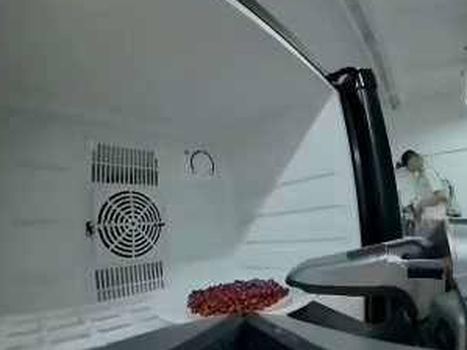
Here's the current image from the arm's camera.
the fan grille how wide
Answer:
3.2 inches
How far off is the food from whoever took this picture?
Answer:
7.1 inches
